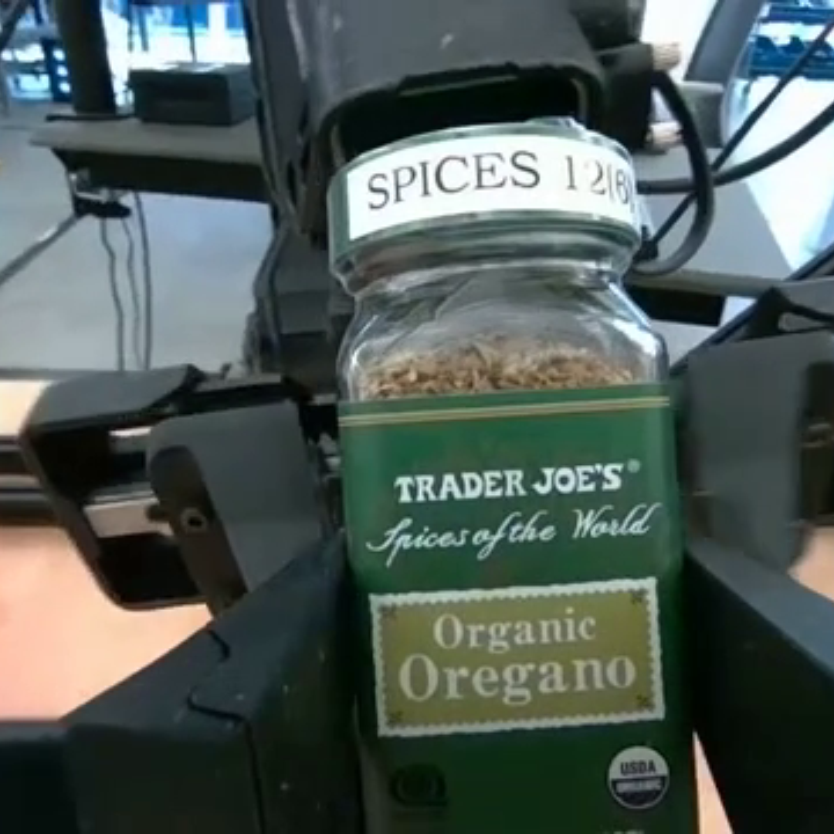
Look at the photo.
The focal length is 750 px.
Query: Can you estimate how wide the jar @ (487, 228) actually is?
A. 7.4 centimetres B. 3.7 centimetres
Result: B. 3.7 centimetres
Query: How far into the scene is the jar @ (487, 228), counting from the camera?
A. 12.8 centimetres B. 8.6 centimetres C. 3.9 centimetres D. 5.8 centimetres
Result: B. 8.6 centimetres
